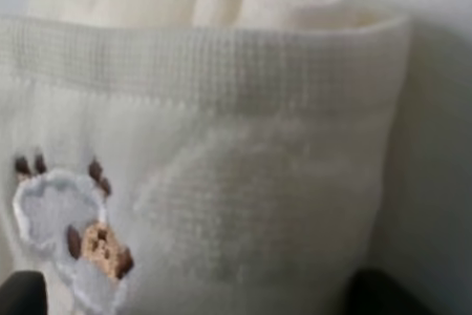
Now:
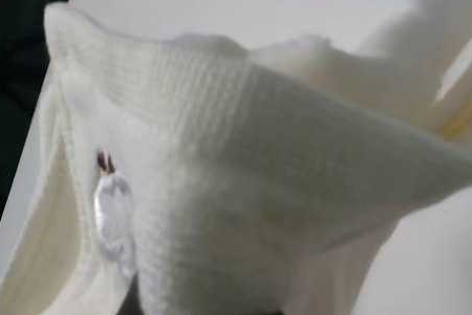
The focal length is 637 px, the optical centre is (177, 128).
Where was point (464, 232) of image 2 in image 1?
out of view
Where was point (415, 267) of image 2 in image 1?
out of view
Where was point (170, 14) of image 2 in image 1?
out of view
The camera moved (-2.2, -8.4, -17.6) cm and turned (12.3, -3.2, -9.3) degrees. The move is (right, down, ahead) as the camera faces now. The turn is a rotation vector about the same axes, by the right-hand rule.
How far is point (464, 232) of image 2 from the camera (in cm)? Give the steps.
Same point in image 1: out of view, so can't triangulate
Depth ≈ 24.1 cm
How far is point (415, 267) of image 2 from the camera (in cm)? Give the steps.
Same point in image 1: out of view, so can't triangulate
Depth ≈ 25.4 cm
